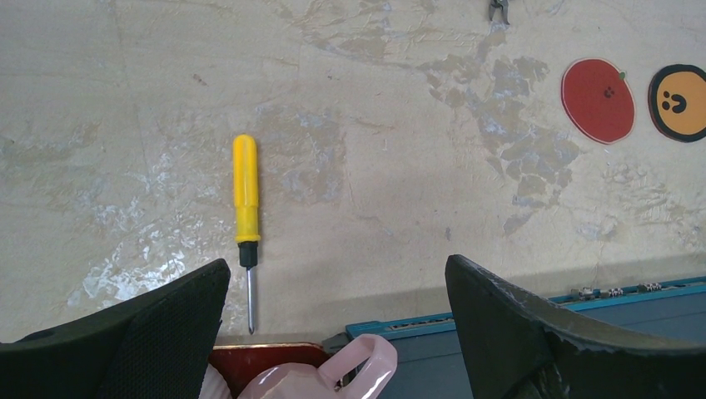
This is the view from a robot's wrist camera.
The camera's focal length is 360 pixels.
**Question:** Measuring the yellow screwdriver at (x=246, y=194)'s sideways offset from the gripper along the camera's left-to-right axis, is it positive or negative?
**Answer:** negative

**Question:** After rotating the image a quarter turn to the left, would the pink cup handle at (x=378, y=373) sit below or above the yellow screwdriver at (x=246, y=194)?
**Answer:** above

